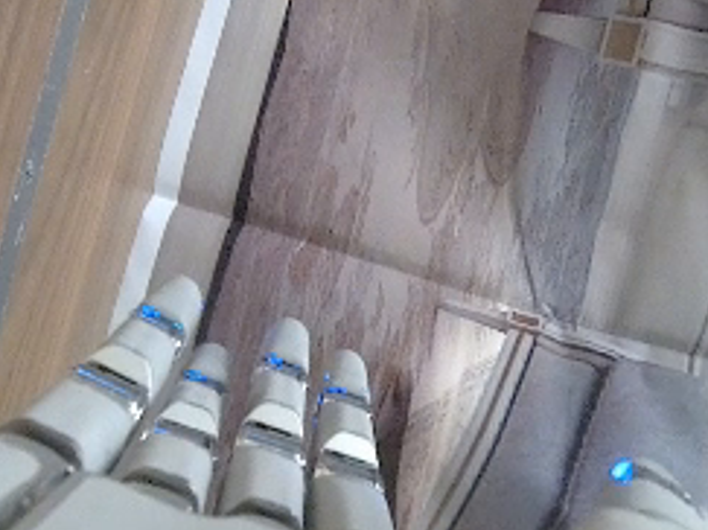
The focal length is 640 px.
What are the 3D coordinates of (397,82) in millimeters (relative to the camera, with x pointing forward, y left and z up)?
(466, -30, 113)

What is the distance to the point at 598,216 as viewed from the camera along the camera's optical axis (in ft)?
1.474

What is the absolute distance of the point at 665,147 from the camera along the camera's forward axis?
44.3 centimetres

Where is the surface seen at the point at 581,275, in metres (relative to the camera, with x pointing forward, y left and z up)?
(0.448, -0.157, -0.009)

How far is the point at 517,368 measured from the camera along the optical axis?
417 mm

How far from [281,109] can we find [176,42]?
0.246ft

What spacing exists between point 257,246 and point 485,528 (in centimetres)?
22.1

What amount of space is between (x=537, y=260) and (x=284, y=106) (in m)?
0.198

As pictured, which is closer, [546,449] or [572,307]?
[546,449]

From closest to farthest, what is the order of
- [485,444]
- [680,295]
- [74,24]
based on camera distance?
[74,24], [485,444], [680,295]

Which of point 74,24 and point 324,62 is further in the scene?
point 324,62

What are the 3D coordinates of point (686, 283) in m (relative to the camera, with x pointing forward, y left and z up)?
(0.440, -0.226, -0.014)

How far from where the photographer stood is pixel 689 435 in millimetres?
423

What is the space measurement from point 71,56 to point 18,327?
0.343 feet

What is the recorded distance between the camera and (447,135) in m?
0.462

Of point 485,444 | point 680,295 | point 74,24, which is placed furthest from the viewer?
point 680,295

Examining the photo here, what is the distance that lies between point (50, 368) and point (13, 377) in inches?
1.60

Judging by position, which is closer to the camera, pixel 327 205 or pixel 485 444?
pixel 485 444

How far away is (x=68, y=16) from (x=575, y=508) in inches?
14.16

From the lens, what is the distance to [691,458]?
0.417 metres

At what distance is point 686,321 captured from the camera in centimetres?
43.9

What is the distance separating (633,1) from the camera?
441mm

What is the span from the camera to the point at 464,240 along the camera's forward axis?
450mm
